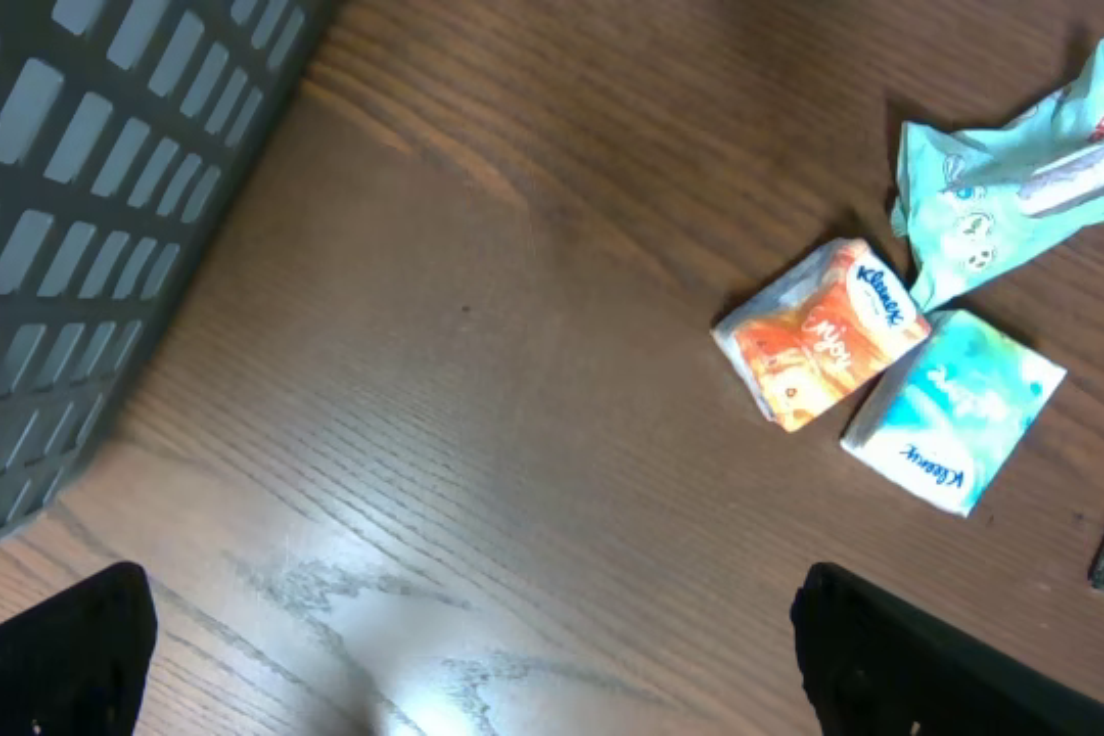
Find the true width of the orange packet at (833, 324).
3.0 in
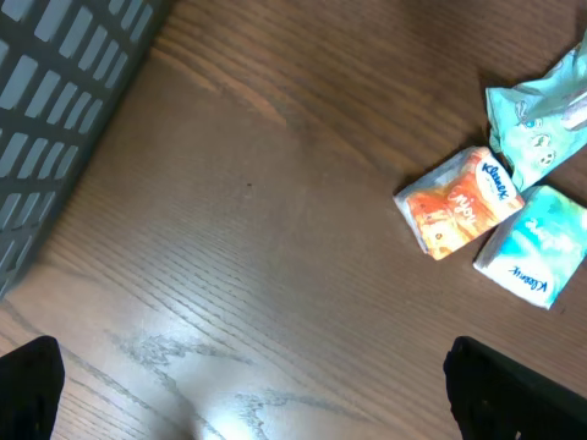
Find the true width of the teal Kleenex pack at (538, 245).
2.1 in
